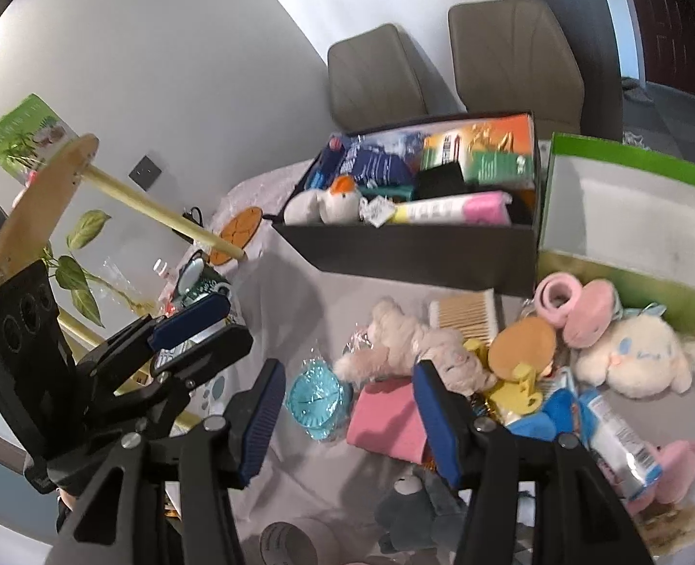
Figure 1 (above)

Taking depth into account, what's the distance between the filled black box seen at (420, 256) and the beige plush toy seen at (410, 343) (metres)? 0.098 meters
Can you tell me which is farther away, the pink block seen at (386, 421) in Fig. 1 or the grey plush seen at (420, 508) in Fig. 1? the pink block
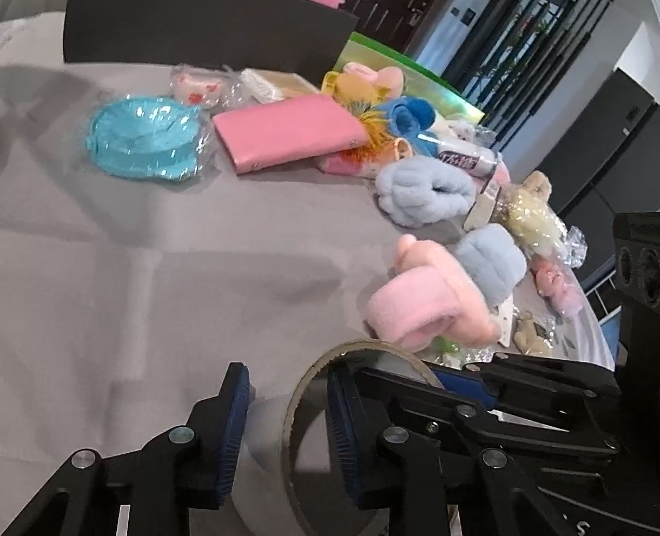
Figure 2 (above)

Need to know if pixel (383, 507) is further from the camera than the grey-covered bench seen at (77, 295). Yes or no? no
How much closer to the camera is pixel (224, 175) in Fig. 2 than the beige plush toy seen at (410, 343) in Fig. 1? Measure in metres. 0.048 meters
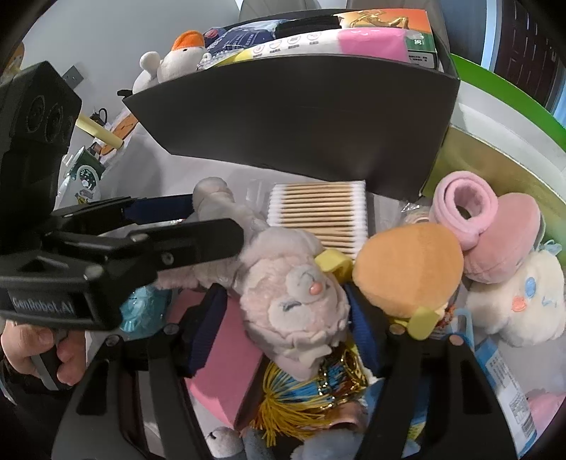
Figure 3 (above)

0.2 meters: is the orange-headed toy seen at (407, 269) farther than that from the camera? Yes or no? no
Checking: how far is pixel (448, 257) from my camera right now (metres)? 0.090 meters
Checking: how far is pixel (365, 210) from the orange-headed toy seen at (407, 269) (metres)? 0.061 meters
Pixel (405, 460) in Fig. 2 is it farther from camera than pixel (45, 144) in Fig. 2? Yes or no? no
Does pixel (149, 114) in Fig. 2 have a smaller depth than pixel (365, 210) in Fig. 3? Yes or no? no
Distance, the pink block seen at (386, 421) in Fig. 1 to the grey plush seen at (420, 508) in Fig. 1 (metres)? 0.096 meters
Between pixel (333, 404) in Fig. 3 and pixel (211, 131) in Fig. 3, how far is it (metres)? 0.226 meters
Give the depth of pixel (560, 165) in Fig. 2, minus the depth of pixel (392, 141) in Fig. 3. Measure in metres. 1.850 meters
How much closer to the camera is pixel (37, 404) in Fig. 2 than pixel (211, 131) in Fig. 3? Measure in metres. 0.102 meters
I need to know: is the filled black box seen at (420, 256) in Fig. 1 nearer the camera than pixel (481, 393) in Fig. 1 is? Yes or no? no
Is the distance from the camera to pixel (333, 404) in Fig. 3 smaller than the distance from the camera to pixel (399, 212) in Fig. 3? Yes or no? yes
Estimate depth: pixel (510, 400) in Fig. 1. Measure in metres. 0.210 meters
